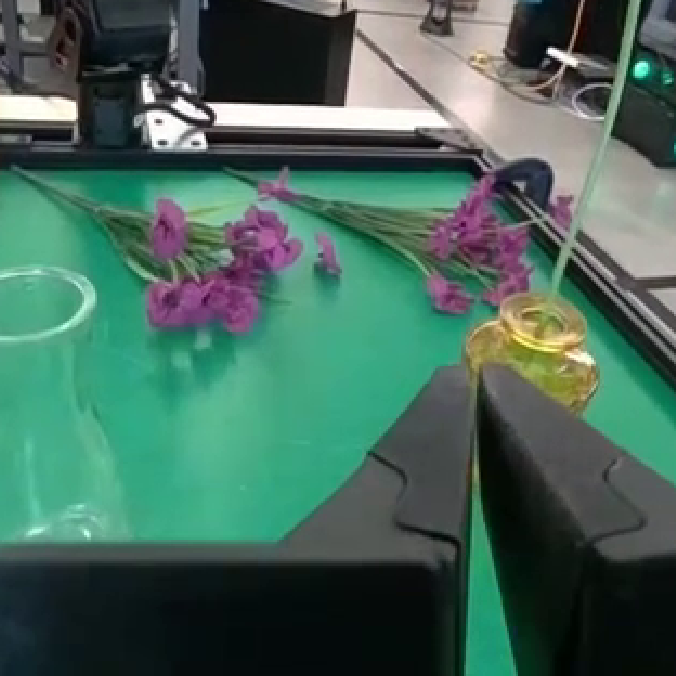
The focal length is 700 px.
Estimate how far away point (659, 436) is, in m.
0.45
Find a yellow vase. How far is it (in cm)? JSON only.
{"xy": [529, 341], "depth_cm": 34.6}
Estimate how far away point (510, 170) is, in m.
0.70
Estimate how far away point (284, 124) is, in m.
0.77
